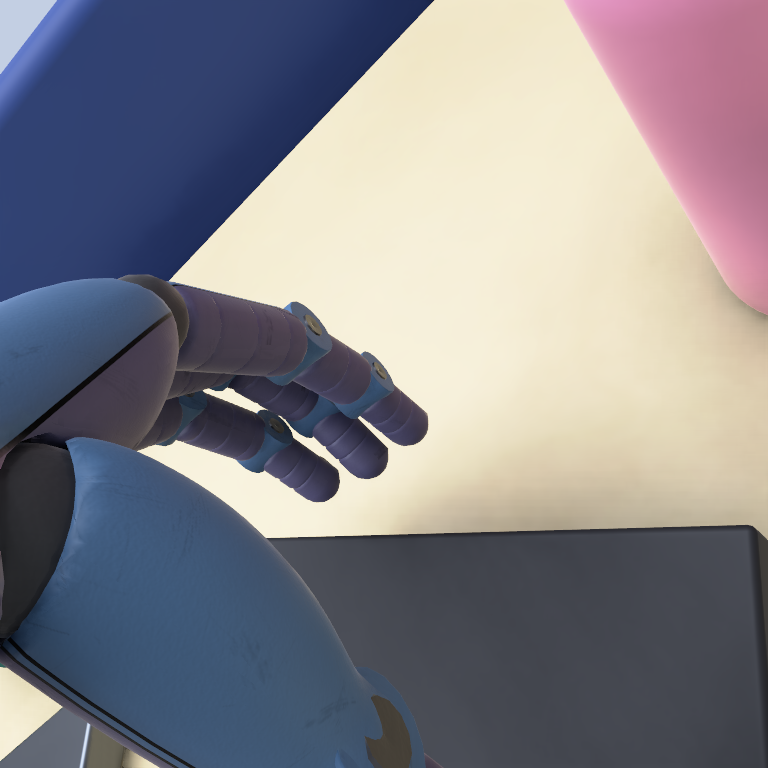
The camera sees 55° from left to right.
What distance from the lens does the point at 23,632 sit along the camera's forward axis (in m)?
0.08

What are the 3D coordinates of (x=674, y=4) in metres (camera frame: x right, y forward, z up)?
(0.052, 0.131, 0.067)

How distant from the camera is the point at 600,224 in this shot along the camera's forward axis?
292 mm

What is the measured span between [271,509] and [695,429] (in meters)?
0.19

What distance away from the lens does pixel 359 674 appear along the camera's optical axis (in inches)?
4.21

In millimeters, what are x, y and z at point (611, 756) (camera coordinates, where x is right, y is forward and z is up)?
(50, 163, -83)

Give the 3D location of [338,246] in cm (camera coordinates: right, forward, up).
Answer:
(-2.4, 38.9, 7.2)

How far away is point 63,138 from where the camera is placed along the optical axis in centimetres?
44.8

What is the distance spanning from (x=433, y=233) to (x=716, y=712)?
24.4 centimetres

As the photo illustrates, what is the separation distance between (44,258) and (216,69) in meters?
0.17

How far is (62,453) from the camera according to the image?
8.8 centimetres

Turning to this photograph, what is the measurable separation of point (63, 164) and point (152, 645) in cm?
44.7

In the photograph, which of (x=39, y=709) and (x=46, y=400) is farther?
(x=39, y=709)

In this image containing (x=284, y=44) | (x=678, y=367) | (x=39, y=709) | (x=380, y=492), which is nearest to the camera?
(x=678, y=367)

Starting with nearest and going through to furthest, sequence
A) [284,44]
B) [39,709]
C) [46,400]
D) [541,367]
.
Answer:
[46,400] → [541,367] → [39,709] → [284,44]

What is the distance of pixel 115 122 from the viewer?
453 millimetres

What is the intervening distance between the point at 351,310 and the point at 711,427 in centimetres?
18.2

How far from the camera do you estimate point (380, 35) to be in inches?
18.71

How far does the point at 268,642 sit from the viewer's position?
89mm

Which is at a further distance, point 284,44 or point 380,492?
point 284,44

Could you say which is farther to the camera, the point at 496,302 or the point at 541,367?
the point at 496,302

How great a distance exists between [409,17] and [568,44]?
0.556ft

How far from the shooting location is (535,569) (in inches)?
7.50
